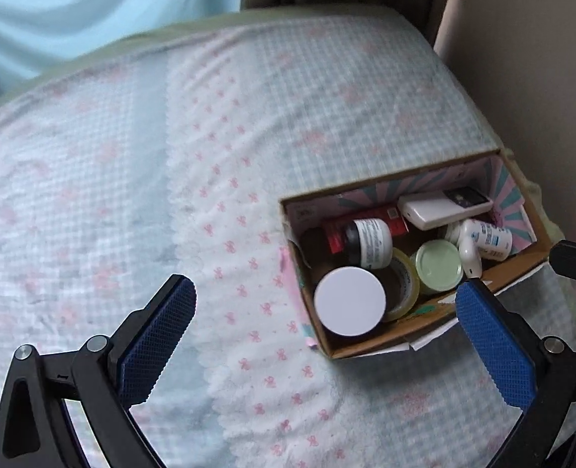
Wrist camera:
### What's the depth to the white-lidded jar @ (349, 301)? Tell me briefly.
Somewhere near 0.28 meters.

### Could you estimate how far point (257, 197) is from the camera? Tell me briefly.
Estimated at 0.42 meters.

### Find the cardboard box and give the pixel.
(522, 263)

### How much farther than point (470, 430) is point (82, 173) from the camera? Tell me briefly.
By about 0.14 meters.

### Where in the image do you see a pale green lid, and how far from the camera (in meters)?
(438, 266), 0.34 meters

